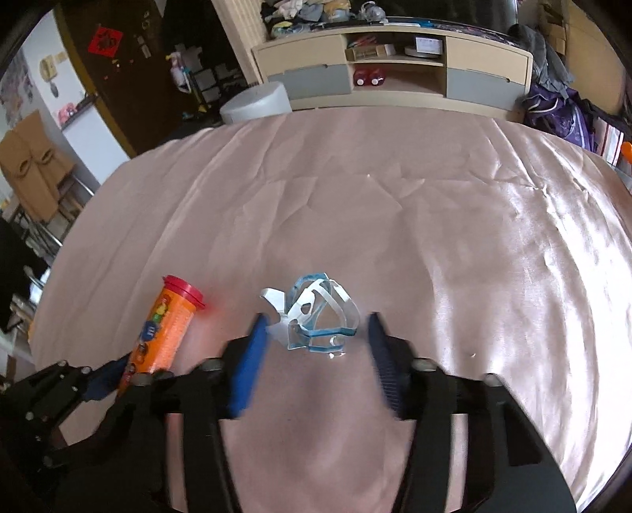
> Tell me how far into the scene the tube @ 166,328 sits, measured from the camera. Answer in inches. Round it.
Approx. 5 in
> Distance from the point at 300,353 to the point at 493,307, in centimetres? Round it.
Approx. 12 cm
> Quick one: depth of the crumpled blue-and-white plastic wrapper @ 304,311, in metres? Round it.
Approx. 0.13 m
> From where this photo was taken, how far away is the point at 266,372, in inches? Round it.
Approx. 5 in
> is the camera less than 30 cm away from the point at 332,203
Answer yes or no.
Yes
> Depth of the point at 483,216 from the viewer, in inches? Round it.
Approx. 6 in
